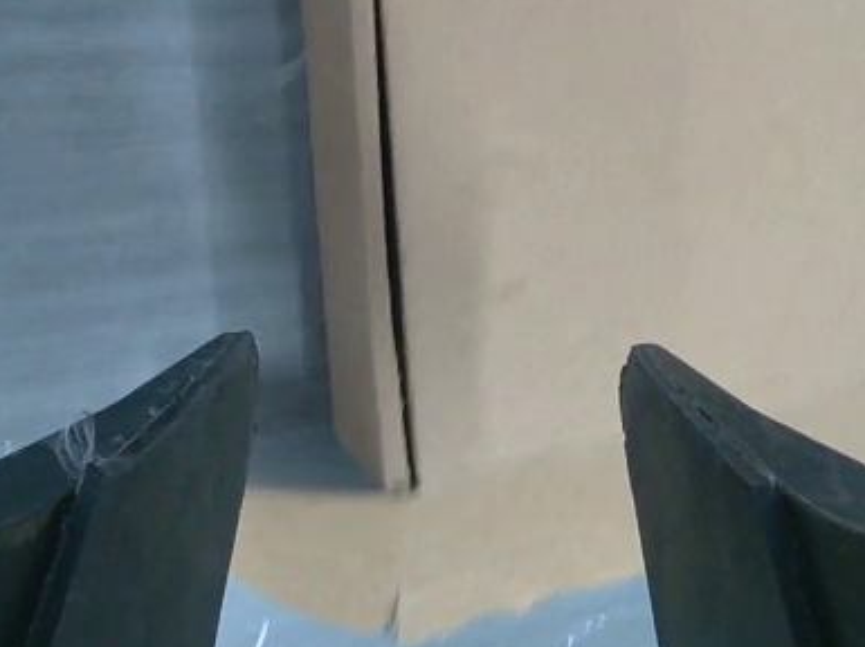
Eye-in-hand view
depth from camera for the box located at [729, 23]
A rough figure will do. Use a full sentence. The box lies at roughly 22 cm from the camera.
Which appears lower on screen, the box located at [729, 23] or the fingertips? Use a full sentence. In the frame, the fingertips appear lower than the box located at [729, 23].
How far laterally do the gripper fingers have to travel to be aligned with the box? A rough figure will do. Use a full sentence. The side offset from the fingertips to the box works out to 7 cm right.
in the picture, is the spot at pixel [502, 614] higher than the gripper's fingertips No.
